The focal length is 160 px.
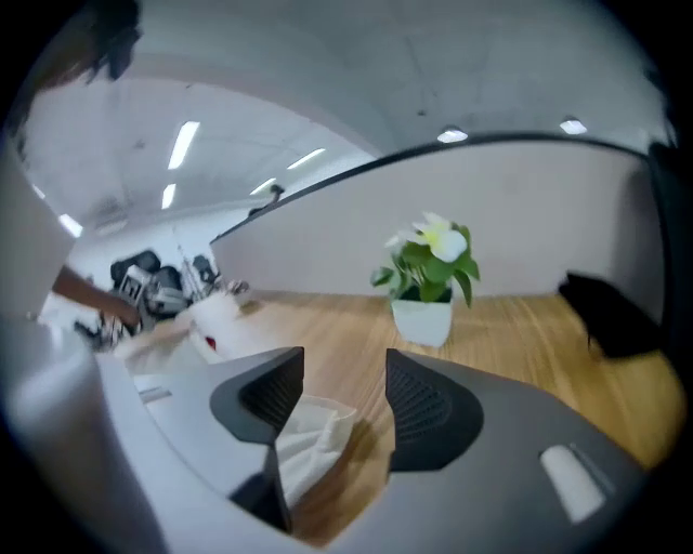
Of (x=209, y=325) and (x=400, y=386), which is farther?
(x=209, y=325)

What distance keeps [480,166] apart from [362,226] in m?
0.215

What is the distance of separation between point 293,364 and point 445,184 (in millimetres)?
281

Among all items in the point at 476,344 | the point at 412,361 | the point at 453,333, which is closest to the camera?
the point at 412,361

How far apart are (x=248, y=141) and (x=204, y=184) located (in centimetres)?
239.2

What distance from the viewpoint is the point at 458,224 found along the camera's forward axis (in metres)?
0.220

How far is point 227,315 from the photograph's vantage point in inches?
15.53

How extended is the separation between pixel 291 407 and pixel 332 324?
205 mm

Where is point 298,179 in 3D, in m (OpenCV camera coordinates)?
(-1.763, -3.317, 5.353)

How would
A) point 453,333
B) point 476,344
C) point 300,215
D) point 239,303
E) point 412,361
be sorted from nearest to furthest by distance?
point 412,361 → point 476,344 → point 453,333 → point 300,215 → point 239,303

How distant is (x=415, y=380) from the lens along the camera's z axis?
0.065m

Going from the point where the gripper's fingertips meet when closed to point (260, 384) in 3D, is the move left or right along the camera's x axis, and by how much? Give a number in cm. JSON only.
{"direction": "left", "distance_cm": 2.8}

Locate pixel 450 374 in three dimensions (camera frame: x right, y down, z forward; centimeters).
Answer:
(4.3, 4.4, 5.5)

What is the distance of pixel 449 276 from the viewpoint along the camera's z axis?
0.124 meters

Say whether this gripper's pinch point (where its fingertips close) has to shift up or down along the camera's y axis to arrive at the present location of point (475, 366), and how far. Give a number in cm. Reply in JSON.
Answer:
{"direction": "down", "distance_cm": 5.0}

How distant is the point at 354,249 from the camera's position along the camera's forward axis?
32.0 centimetres

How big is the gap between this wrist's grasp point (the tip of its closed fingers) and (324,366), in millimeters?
112

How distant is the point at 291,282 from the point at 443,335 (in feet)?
1.298

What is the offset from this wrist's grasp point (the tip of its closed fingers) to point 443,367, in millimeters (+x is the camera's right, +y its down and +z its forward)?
(51, -9, -44)

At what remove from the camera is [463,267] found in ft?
0.416

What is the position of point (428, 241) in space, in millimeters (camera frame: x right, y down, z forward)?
(75, -27, 141)

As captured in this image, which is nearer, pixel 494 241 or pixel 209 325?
pixel 494 241

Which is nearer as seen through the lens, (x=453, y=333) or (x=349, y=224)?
(x=453, y=333)

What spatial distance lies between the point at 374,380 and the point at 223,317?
441 mm

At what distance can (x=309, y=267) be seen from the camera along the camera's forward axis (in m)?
0.397

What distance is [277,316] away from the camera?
13.51 inches

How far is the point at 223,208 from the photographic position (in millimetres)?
4715
